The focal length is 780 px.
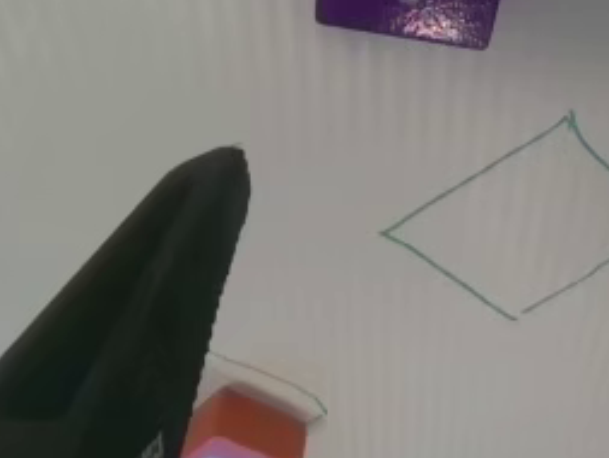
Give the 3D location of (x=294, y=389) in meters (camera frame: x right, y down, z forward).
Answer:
(-0.002, 0.046, 0.230)

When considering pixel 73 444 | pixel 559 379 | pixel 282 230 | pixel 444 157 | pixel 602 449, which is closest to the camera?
pixel 73 444

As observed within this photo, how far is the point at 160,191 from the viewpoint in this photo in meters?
0.115

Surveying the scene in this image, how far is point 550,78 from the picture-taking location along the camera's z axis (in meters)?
0.150

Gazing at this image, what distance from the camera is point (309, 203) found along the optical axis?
0.181 meters

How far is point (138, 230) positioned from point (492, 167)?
0.086 m

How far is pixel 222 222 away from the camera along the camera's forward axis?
4.71 inches

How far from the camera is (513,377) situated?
0.215 meters

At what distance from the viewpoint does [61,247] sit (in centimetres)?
20.1

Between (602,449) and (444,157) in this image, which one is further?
(602,449)

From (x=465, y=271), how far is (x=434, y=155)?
3.6cm

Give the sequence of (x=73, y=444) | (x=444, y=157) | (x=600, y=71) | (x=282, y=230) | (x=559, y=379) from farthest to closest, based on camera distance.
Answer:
(x=559, y=379) → (x=282, y=230) → (x=444, y=157) → (x=600, y=71) → (x=73, y=444)

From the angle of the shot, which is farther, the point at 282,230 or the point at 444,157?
the point at 282,230

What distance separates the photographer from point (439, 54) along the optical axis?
0.150m

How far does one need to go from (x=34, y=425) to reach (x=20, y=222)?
121 millimetres

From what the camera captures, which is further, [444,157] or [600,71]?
[444,157]

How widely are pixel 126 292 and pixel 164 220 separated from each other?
0.51 inches

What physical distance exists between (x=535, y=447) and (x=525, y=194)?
104 millimetres

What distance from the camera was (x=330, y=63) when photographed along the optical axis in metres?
0.155

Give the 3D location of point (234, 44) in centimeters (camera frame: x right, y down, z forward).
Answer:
(-1.2, -3.5, 15.6)

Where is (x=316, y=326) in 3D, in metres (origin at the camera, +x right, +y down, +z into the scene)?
(0.004, 0.026, 0.210)

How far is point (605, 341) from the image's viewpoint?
0.657 ft
